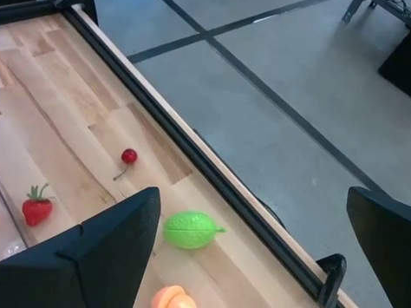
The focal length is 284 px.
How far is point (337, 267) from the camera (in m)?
0.396
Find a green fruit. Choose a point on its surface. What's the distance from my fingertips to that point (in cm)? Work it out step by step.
Where the fingertips would meet: at (263, 199), depth ≈ 10.9 cm
Green fruit: at (191, 230), depth ≈ 36.2 cm
Ahead = object depth - fingertip depth = 36.2 - 10.9 = 25.3 cm
Right of the fingertips ≈ -6.7 cm
Down from the fingertips ≈ 8.3 cm
Total distance = sqrt(ahead^2 + right^2 + down^2) = sqrt(25.3^2 + (-6.7)^2 + 8.3^2) = 27.5 cm
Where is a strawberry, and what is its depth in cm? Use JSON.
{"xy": [36, 208], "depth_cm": 34.5}
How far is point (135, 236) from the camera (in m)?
0.083
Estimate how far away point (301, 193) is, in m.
1.524
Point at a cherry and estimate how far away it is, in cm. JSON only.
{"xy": [128, 156], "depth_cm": 42.4}
